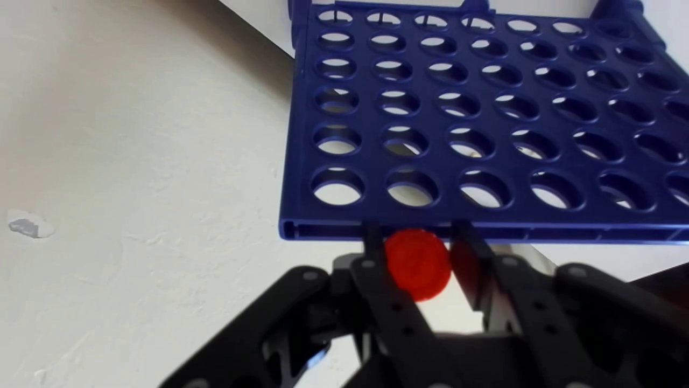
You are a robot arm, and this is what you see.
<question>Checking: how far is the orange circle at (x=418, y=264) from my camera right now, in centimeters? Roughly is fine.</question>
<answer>16</answer>
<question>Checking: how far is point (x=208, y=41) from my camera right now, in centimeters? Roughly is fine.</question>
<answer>33</answer>
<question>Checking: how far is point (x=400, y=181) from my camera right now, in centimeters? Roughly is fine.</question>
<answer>19</answer>
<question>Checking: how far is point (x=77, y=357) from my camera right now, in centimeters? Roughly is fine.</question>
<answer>21</answer>
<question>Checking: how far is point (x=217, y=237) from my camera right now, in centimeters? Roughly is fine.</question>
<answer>29</answer>
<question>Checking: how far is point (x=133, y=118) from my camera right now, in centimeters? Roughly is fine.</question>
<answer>28</answer>
